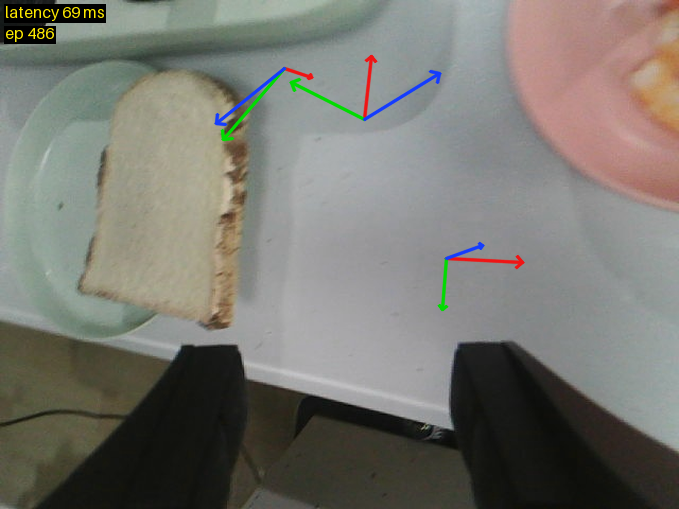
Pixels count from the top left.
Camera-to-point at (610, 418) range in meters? Roughly 0.081 m.
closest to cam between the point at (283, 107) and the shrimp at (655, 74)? The shrimp at (655, 74).
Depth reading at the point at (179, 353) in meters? Roughly 0.107 m.
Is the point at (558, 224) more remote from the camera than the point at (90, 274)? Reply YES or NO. NO.
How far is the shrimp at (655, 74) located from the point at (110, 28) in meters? Roughly 0.274 m.
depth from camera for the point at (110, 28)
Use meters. Roughly 0.296 m.
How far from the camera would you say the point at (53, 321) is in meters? Roughly 0.355 m.
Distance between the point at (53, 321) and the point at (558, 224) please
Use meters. Roughly 0.320 m.
